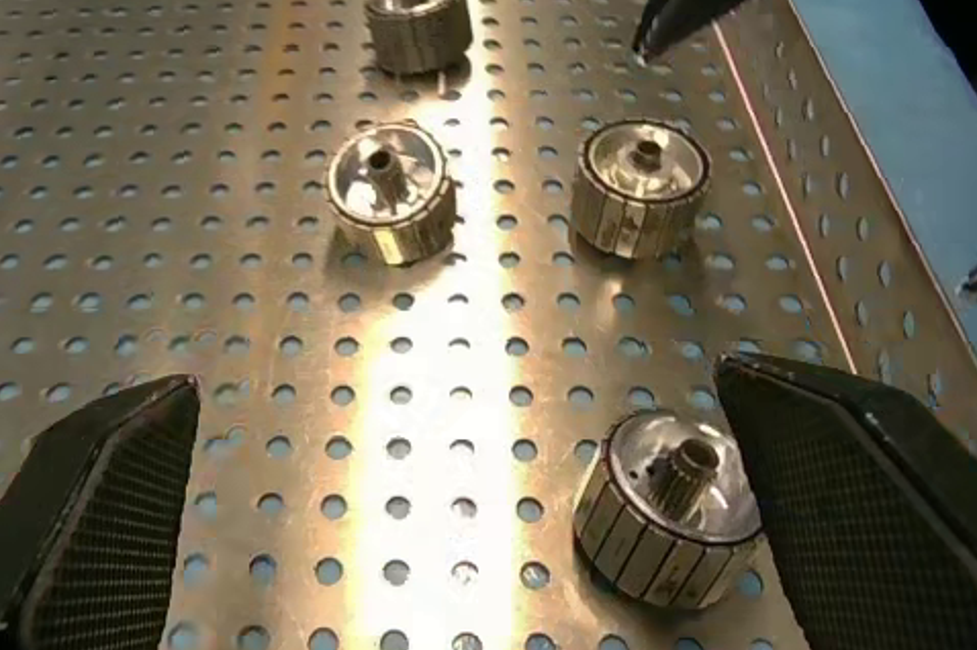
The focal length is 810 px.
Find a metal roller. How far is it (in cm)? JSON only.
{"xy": [669, 522], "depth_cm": 14.8}
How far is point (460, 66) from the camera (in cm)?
26.9
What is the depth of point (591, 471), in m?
0.167
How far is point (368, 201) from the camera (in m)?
0.217
